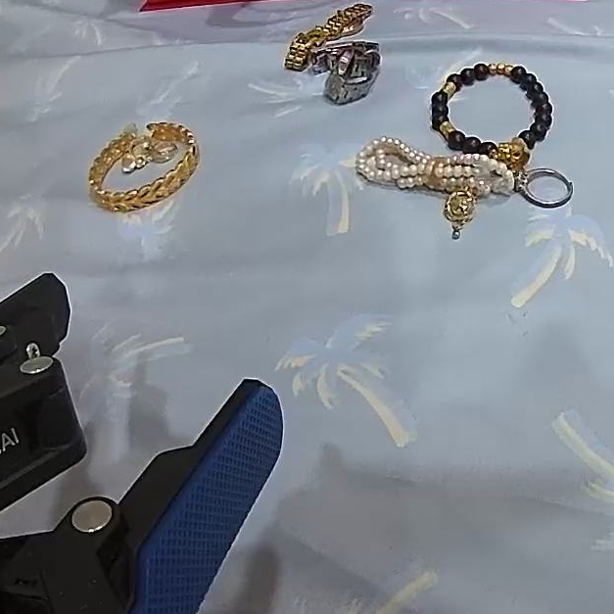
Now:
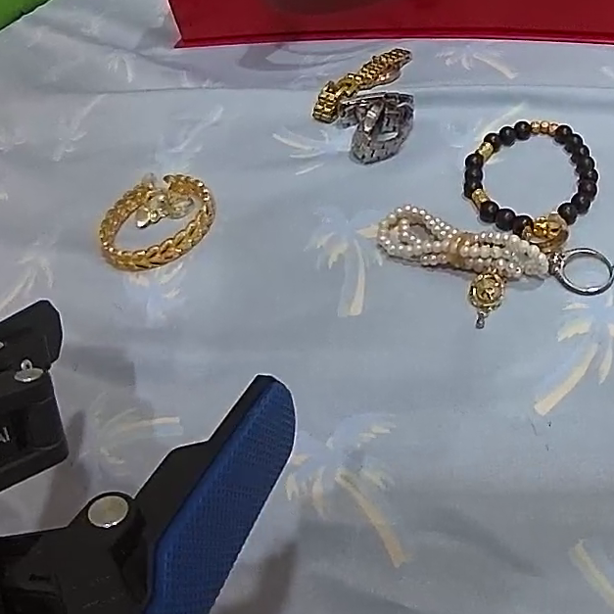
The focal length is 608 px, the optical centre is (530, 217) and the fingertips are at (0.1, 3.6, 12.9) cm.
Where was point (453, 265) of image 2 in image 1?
[429, 186]
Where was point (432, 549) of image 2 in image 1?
[430, 428]
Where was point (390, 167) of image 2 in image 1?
[361, 107]
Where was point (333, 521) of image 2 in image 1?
[339, 411]
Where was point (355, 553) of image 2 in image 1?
[362, 438]
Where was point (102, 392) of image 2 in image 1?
[105, 323]
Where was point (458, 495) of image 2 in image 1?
[449, 379]
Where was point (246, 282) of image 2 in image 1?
[237, 213]
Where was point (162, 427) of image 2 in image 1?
[167, 348]
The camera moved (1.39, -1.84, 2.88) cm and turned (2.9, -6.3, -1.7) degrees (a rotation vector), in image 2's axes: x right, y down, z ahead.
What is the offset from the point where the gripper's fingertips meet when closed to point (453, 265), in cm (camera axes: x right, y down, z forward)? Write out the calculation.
Match in image 1: (429, 186)
Lens distortion: small
Without the rotation = (429, 186) rotated by (-2.9, 6.3, 1.7) degrees = (497, 215)
Shift in y = 215 - 265 = -50 px
Pixels from centre = 215 - 217 = -2 px
Depth = (focal length · move down - pixels from centre · move ahead) / shift = (608 · (-1.84) - (-2) · 2.88) / (-50) = (-1118.72 - (-5.76)) / (-50) = -1112.96 / (-50) = 22.3 cm
Right of the camera = (x - centre x) · depth / focal length = (453 - 530) · 22.3 / 608 = -2.8 cm
Down from the camera = (y - centre y) · depth / focal length = (265 - 217) · 22.3 / 608 = 1.8 cm
Offset = (right, down, depth) - fingertips = (-2.8, 1.8, 22.3) - (0.1, 3.6, 12.9) = (-2.9, -1.8, 9.4) cm
Between the fingers? no
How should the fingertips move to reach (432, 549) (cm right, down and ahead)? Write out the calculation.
Match in image 1: (430, 428)
Lens distortion: too large to triangulate
Estimated depth ≈ 15.0 cm
Right of the camera ≈ -2.8 cm
Down from the camera ≈ 9.3 cm
Offset = (right, down, depth) - fingertips = (-2.8, 9.3, 15.0) - (0.1, 3.6, 12.9) = (-2.9, 5.7, 2.1) cm
Between the fingers? no
